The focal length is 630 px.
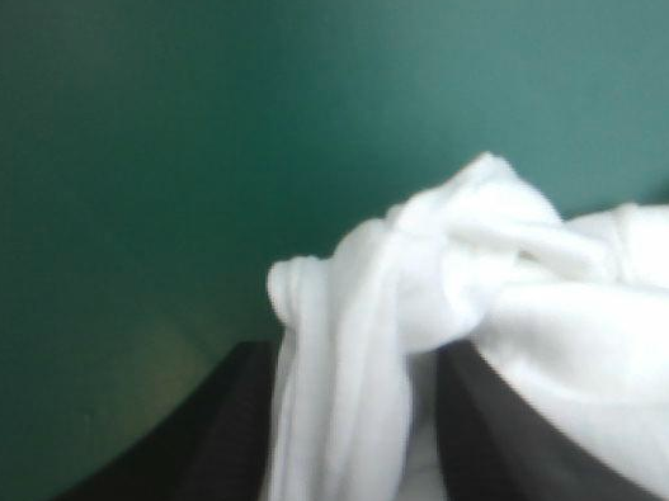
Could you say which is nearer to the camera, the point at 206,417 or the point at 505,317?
the point at 206,417

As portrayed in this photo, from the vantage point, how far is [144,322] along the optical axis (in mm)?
152

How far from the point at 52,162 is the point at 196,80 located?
41mm

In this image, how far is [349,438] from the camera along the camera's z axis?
12.3 centimetres

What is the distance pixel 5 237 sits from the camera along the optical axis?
0.504ft

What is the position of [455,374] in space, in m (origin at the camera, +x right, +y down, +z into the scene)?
(0.020, 0.020, 0.104)

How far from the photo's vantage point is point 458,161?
135mm

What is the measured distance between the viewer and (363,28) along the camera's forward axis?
137mm

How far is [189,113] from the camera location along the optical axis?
0.146m

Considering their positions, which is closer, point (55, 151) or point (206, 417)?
point (206, 417)

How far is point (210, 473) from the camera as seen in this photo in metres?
0.079

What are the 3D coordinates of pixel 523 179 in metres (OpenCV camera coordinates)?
(0.040, -0.015, 0.132)

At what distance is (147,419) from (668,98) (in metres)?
0.136

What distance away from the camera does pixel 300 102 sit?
141 mm

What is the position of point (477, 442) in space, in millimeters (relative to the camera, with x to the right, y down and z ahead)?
(21, 28, 92)

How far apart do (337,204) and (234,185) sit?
0.080 ft

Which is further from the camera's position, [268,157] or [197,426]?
[268,157]

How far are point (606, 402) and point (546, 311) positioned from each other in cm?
2.1

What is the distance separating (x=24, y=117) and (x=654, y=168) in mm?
143

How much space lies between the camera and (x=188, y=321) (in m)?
0.150

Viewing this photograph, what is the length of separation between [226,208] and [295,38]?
4.2 centimetres
